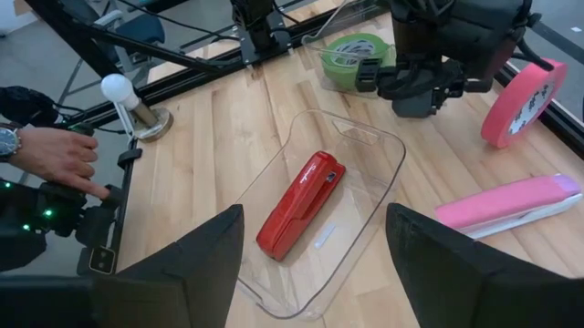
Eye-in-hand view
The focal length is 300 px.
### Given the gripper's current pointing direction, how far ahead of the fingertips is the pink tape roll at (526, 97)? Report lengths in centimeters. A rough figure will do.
~26 centimeters

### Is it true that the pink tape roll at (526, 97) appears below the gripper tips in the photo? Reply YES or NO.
NO

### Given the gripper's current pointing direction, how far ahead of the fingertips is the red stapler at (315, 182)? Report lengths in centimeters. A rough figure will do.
~29 centimeters

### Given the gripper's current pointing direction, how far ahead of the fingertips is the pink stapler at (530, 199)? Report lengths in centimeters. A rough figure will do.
~19 centimeters

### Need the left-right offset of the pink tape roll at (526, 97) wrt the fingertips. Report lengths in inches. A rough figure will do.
11 inches right

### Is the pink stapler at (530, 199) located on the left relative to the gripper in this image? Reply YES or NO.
NO

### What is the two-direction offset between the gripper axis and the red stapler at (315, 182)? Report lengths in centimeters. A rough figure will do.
3 centimeters right and 12 centimeters down

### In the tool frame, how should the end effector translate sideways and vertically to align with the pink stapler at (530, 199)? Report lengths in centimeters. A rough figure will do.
26 centimeters right and 9 centimeters down

